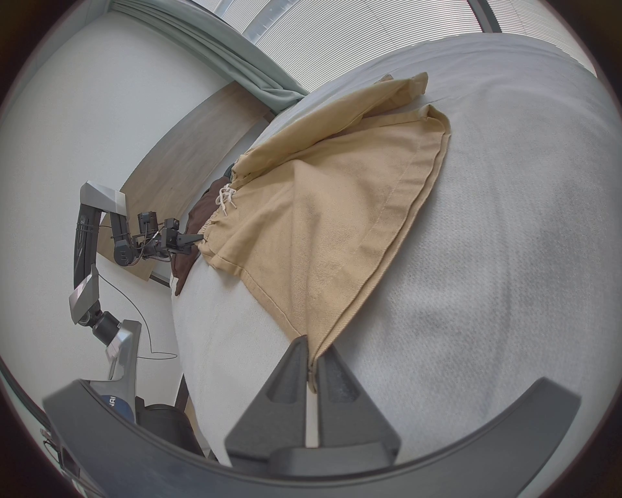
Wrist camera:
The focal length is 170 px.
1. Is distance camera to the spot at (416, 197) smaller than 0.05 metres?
Nope
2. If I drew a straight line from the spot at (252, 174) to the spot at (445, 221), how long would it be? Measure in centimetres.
Roughly 33.6 centimetres
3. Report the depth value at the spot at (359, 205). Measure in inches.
Roughly 4.6 inches
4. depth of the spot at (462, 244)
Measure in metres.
Roughly 0.066 metres
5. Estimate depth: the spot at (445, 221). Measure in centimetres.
Roughly 7.7 centimetres
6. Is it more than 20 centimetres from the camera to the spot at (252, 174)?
Yep
